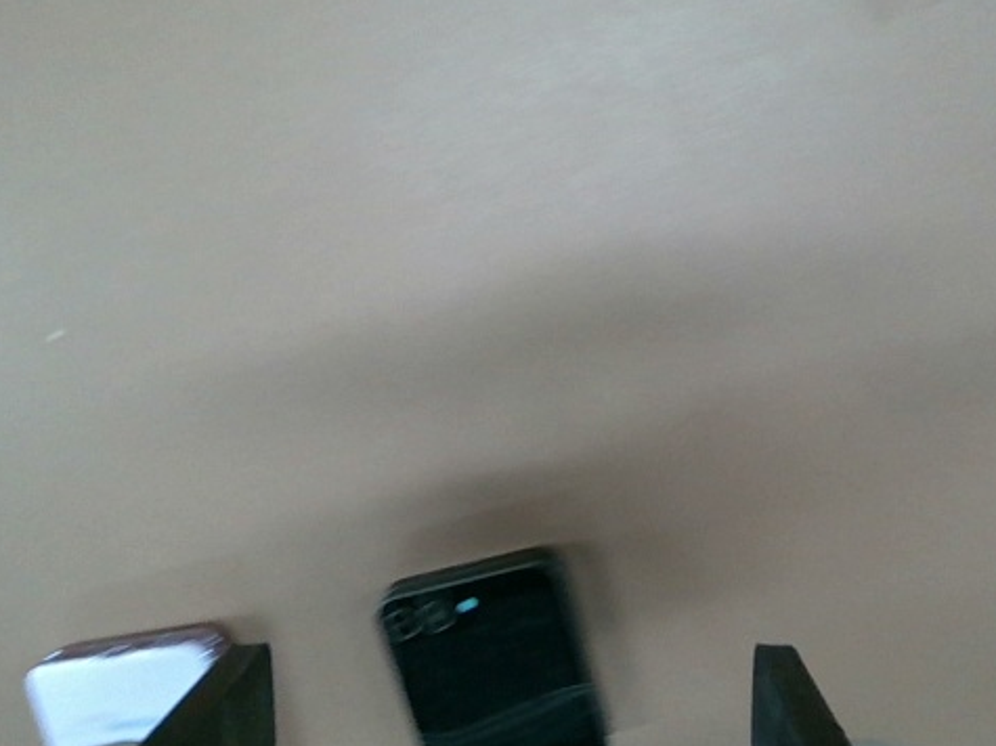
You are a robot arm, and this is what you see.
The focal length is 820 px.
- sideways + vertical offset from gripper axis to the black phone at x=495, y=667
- left: 15 mm, then down: 65 mm
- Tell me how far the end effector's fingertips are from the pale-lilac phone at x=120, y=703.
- roughly 223 mm
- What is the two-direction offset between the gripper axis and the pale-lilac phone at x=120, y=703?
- left: 158 mm, then down: 81 mm
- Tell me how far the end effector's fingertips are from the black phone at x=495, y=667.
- roughly 149 mm
